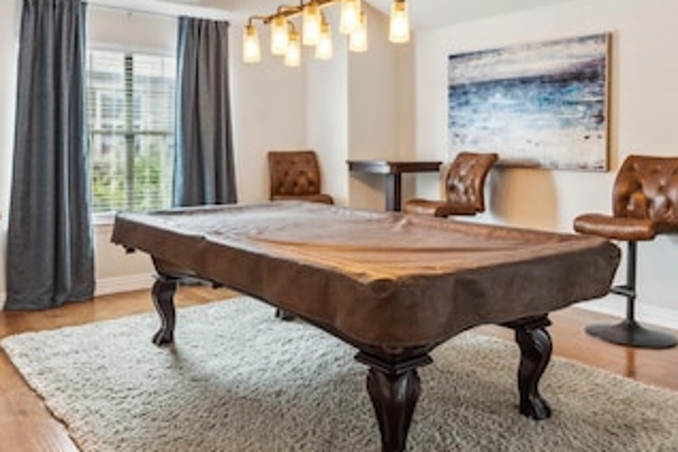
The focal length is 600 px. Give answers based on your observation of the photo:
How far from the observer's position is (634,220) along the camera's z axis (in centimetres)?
368

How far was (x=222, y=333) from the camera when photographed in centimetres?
382

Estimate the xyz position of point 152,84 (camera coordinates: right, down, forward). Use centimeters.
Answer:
(-163, -125, 508)

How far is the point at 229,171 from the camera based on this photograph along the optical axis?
5.34 m

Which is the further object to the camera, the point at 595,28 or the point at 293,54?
the point at 595,28

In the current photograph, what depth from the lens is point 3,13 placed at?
165 inches

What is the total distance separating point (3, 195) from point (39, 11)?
138cm

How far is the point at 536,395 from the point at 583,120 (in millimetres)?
2523

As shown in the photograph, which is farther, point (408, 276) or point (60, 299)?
point (60, 299)

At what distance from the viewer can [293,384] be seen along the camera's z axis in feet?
9.91

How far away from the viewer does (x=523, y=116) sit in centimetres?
482

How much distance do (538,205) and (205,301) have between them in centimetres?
274

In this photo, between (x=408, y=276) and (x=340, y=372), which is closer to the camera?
(x=408, y=276)

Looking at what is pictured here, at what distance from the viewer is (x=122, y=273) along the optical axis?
5.02 m

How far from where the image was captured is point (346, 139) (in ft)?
18.1

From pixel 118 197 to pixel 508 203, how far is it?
10.9 ft

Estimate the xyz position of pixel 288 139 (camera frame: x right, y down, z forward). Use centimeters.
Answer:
(-50, -88, 587)

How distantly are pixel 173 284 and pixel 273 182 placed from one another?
2261 mm

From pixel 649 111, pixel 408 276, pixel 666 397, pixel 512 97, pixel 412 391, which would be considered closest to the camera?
pixel 408 276

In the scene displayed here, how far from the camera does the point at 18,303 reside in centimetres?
440

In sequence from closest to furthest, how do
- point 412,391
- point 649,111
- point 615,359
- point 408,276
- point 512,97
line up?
point 408,276, point 412,391, point 615,359, point 649,111, point 512,97

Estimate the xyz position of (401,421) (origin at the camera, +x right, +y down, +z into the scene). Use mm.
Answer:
(213, 642, 2142)

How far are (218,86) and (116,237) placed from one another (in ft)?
7.17
